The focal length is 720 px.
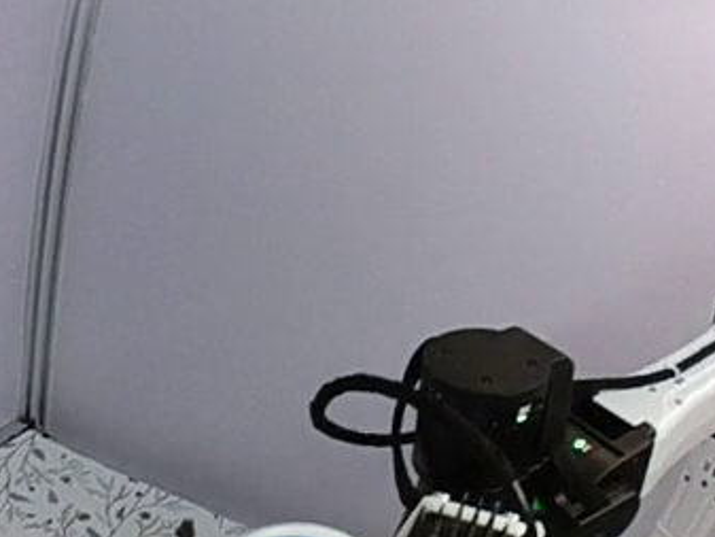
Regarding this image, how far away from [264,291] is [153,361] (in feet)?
0.612

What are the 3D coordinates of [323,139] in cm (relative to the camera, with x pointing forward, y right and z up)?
(78.6, -3.7, 14.2)

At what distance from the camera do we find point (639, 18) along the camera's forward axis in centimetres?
68.0

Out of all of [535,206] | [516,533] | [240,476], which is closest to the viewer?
[516,533]

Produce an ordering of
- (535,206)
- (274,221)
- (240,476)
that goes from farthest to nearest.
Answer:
1. (240,476)
2. (274,221)
3. (535,206)

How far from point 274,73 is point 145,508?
0.536 metres

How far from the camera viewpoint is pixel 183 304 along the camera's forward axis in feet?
2.858

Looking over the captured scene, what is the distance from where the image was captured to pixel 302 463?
878 millimetres

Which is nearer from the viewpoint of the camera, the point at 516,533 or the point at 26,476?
the point at 516,533

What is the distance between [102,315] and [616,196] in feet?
2.112

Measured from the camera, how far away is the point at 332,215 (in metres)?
0.802

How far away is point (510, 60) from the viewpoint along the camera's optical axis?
2.365 feet

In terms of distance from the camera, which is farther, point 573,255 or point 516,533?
point 573,255

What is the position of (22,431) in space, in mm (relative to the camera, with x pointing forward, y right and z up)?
(896, -450, -229)

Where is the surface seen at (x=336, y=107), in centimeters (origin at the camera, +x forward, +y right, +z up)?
(77.5, -2.2, 17.5)

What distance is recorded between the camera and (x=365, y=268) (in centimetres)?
80.6

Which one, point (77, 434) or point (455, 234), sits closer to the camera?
point (455, 234)

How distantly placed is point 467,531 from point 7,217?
2.516ft

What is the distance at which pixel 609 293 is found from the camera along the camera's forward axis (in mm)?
748

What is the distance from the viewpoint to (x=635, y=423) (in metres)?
0.385

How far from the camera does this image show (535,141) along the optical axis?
0.733 meters

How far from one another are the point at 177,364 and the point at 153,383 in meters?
0.048

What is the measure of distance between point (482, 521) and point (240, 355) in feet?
2.239
